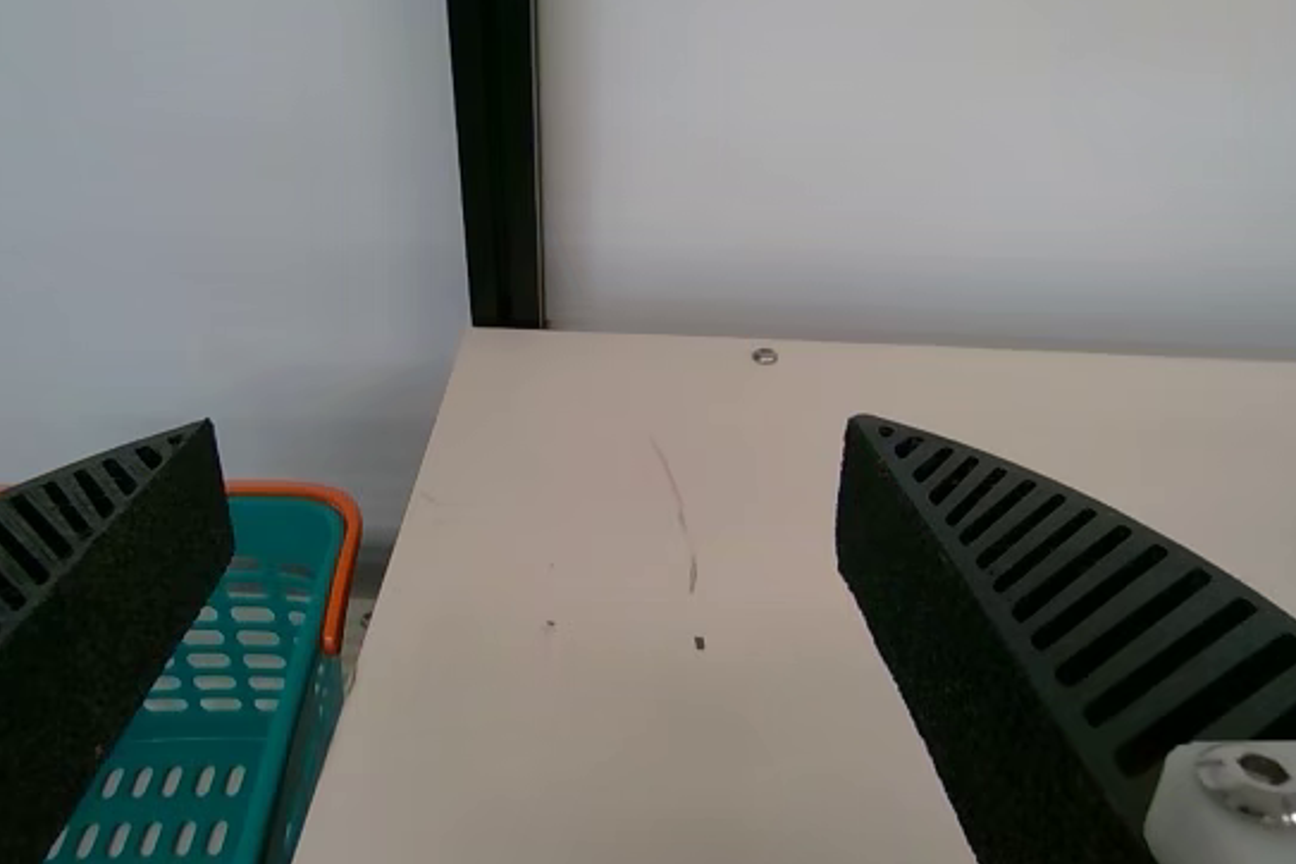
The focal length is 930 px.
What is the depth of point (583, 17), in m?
0.475
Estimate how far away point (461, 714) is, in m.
0.332
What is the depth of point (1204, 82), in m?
0.485
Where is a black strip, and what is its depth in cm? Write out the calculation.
Pixel: (492, 175)
Endpoints: (453, 103), (534, 101)
Size in the image = √((534 − 453)² + (103 − 101)²) = 81 px
Physical size ≈ 4.1 cm
Depth = focal length × physical size / size in the image = 930 × 4.1 / 81 = 47.1 cm
